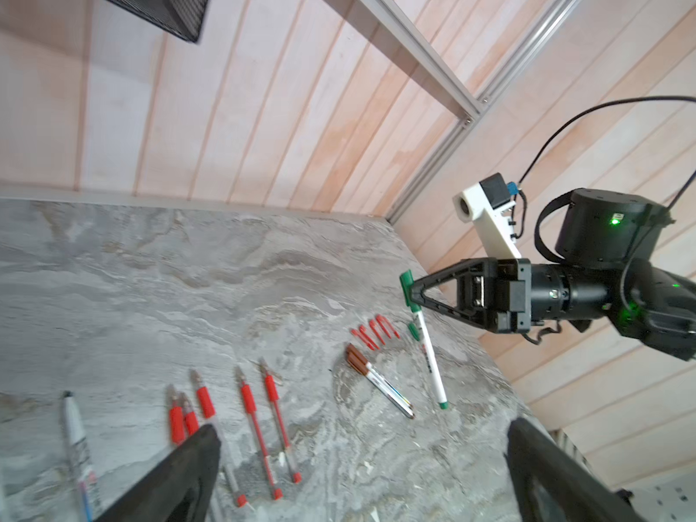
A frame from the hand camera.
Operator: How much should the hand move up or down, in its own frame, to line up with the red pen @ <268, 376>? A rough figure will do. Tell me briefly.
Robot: Move 19 centimeters down.
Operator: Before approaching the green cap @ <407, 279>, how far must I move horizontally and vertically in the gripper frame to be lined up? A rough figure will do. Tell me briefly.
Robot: You'd move 5 centimeters right and 6 centimeters down.
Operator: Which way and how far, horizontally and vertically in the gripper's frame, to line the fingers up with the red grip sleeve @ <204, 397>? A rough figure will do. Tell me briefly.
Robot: Move the gripper 16 centimeters left and 16 centimeters down.
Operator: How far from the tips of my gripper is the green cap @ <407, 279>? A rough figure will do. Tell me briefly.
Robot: About 22 centimeters.
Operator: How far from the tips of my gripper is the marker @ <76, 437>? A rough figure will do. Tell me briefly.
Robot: About 28 centimeters.
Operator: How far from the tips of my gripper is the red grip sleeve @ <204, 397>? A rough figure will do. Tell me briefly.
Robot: About 28 centimeters.
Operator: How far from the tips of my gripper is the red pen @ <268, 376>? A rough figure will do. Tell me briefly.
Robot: About 30 centimeters.
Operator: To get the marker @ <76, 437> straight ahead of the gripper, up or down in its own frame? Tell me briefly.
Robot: Go down.
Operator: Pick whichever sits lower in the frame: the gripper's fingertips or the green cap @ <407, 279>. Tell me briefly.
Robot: The gripper's fingertips are lower in the frame.
